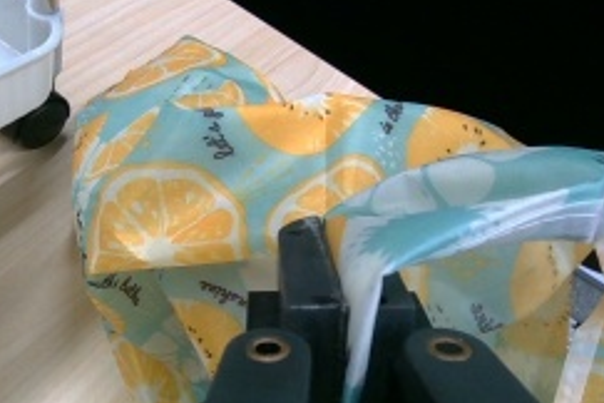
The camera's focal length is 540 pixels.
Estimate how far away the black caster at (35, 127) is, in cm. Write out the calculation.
Physical size ≈ 3.3 cm
Opposite edges: (16, 142), (68, 104)
Size in the image = √((68 - 16)² + (142 - 104)²) = 64 px
Distance = focal length · physical size / size in the image = 540 · 3.3 / 64 = 27.8 cm
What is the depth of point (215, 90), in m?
0.19
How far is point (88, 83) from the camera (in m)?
0.34
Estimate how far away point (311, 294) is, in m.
0.08
